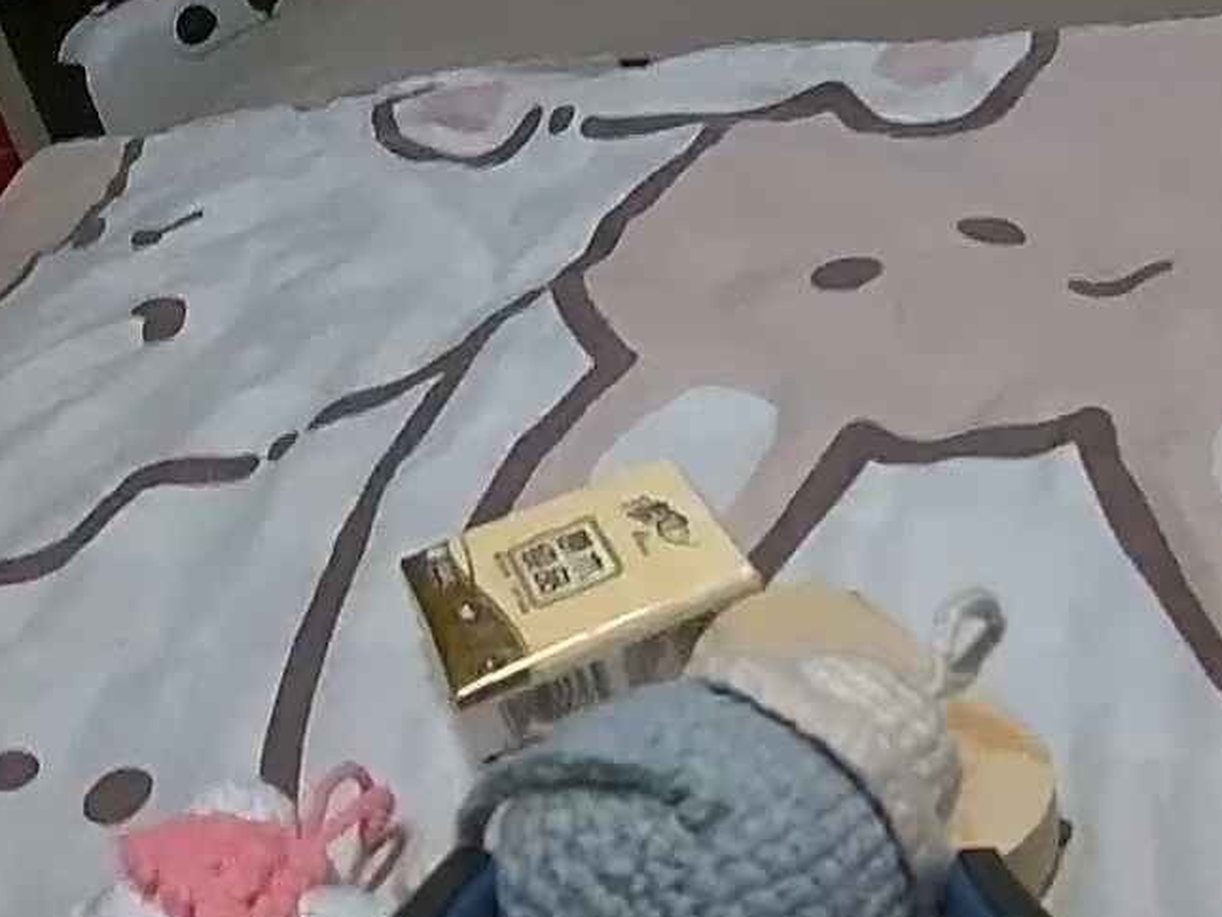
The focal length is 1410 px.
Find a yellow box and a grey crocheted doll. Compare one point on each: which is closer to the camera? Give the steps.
Yellow box: pixel (552, 607), depth ≈ 31.7 cm
Grey crocheted doll: pixel (720, 855), depth ≈ 12.5 cm
Comparison: 12.5 < 31.7
Answer: grey crocheted doll
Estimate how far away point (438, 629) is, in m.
0.317
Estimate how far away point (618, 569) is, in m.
0.324
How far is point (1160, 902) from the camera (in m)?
0.255
